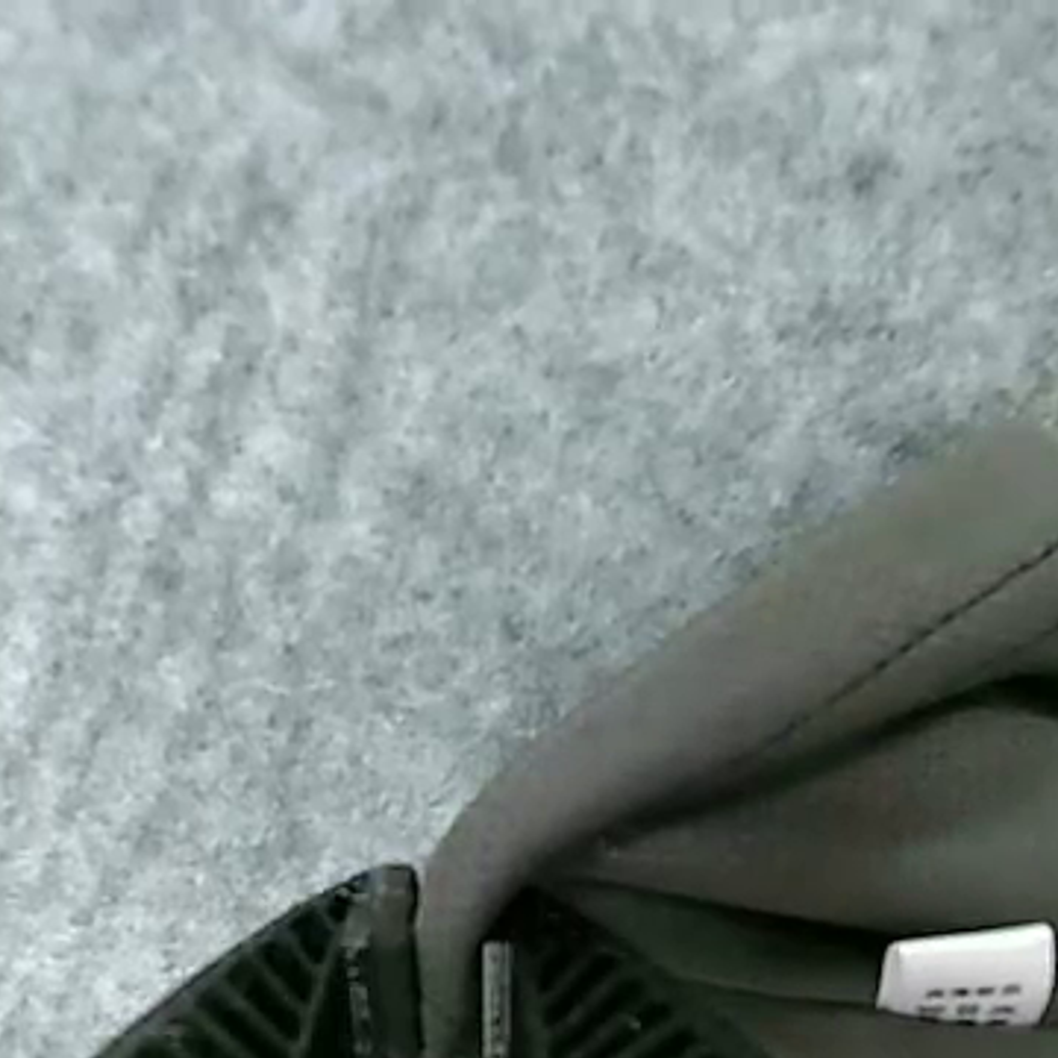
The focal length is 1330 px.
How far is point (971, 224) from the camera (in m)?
0.131
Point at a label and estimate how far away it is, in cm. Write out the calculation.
Position in the image: (965, 977)
Edge pixels: (883, 975), (1053, 975)
Apparent size = 1053 - 883 = 170 px
Physical size ~ 1.8 cm
Depth = focal length * physical size / apparent size = 1330 * 1.8 / 170 = 14.1 cm
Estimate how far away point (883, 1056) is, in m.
0.143
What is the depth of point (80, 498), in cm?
13.8
